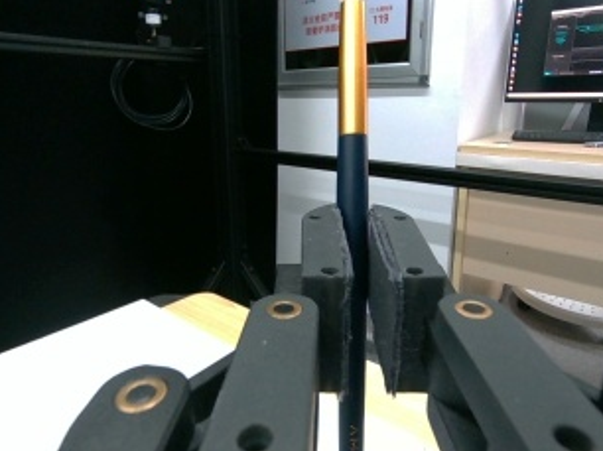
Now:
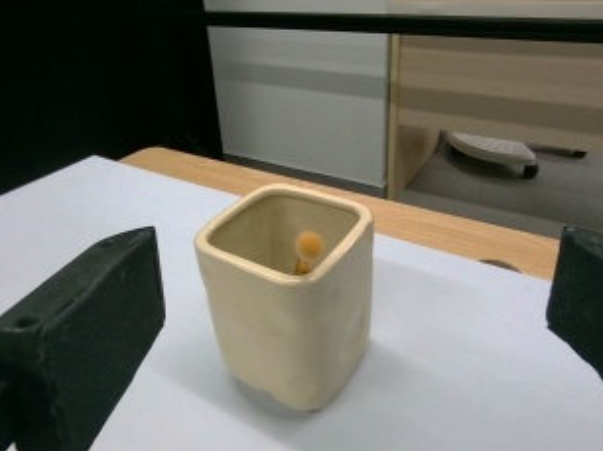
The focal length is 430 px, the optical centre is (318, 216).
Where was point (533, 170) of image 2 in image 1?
out of view
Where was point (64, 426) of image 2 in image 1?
on the gripper
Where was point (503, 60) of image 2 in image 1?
[581, 219]
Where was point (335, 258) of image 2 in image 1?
out of view
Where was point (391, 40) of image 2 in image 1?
[458, 189]
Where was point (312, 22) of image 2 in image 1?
[380, 170]
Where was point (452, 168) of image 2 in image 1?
[520, 324]
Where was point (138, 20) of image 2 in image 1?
[216, 155]
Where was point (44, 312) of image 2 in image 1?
on the gripper
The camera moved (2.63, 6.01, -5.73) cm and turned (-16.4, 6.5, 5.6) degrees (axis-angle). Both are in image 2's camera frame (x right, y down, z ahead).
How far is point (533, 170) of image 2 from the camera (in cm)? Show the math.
In image 1: out of view, so can't triangulate
Estimated depth ≈ 174.1 cm
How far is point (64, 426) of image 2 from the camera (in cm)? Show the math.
In image 1: it moves with the camera, so can't triangulate
Estimated depth ≈ 6.1 cm
